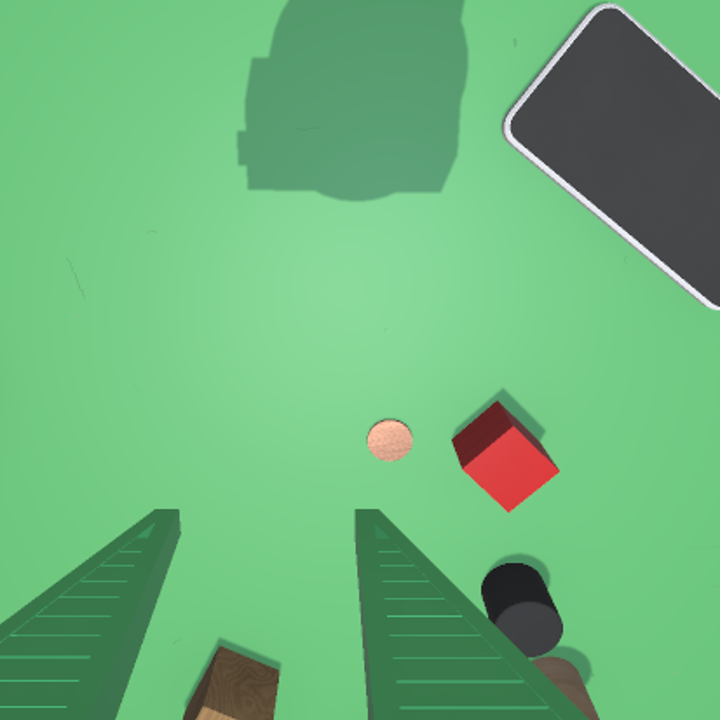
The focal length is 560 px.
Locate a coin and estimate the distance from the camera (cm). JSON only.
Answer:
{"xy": [389, 440], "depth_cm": 30.3}

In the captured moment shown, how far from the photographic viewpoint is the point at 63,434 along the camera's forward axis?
0.30 meters

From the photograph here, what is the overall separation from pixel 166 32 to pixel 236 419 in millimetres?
190

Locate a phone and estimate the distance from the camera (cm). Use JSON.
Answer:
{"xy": [661, 159], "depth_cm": 25.2}

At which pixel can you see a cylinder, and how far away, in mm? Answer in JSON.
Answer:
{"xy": [522, 607], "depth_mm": 306}

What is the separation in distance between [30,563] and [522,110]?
358 millimetres

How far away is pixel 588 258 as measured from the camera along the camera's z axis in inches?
10.81

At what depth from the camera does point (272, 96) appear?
0.24 m

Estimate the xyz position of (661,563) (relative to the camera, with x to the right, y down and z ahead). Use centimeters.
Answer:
(16.4, 11.0, 33.4)

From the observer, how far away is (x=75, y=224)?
0.26 metres

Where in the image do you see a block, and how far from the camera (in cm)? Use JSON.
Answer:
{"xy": [502, 457], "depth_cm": 27.7}

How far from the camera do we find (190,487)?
31.4 cm

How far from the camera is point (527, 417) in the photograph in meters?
0.30

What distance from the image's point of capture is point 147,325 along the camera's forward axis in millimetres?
281

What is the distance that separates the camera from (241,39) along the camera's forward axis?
0.776ft

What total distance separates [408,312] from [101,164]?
164mm

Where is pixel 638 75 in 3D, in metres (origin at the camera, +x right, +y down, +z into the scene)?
(0.119, -0.122, 0.239)
